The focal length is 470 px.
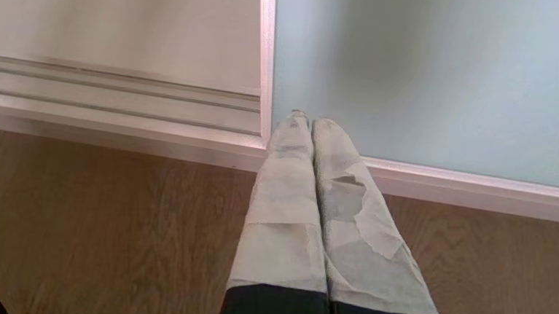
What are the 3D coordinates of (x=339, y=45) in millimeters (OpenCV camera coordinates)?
(62, -118, 500)

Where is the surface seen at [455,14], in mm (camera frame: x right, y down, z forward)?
(163, -133, 442)

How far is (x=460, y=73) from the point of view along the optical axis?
513 millimetres

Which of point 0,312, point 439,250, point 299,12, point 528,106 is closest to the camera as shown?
point 299,12

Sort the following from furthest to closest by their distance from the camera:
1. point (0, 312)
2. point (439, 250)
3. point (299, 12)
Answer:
point (439, 250)
point (0, 312)
point (299, 12)

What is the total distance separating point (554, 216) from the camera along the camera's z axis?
2.591 feet

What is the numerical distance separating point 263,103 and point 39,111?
0.372 m

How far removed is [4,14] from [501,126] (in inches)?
31.70

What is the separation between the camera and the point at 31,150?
76.4 centimetres

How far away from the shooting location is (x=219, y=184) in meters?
0.758

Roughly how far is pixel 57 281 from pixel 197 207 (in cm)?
22.9

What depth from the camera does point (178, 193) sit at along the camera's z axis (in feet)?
2.453

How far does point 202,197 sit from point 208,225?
0.160ft

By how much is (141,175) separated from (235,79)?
0.218 metres

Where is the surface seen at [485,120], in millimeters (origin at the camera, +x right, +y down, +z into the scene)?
(252, -45, 585)

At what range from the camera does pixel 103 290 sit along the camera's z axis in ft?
2.215

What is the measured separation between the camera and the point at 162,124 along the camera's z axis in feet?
2.362

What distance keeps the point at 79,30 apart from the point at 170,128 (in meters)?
0.249

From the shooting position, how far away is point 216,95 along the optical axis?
74.8cm

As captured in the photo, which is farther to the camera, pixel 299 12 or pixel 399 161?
pixel 399 161

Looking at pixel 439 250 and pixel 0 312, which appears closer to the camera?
pixel 0 312

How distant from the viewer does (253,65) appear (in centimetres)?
75.8

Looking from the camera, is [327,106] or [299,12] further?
[327,106]
